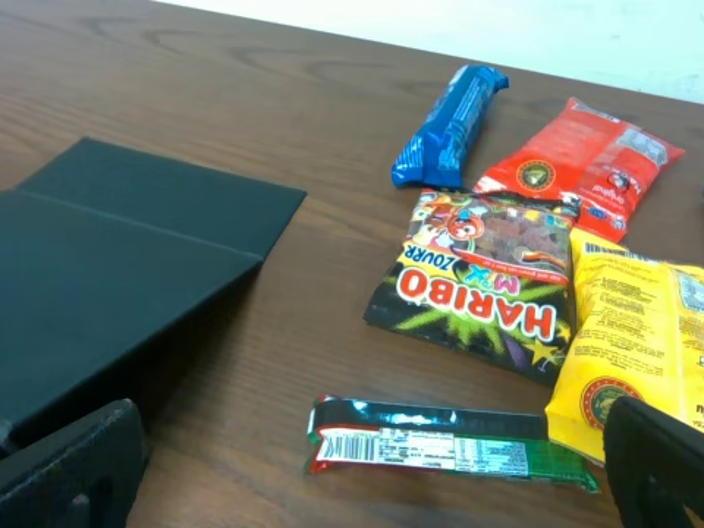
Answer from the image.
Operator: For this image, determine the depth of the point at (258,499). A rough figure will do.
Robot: 0.21 meters or so.
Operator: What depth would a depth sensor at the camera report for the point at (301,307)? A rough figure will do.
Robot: It's roughly 0.29 meters from the lens.
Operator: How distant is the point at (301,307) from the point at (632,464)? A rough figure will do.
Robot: Close to 0.22 meters.
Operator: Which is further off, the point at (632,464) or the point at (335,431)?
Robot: I'd go with the point at (335,431).
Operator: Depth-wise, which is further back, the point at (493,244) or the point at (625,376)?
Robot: That's the point at (493,244).
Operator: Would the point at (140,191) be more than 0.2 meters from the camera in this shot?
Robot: Yes.
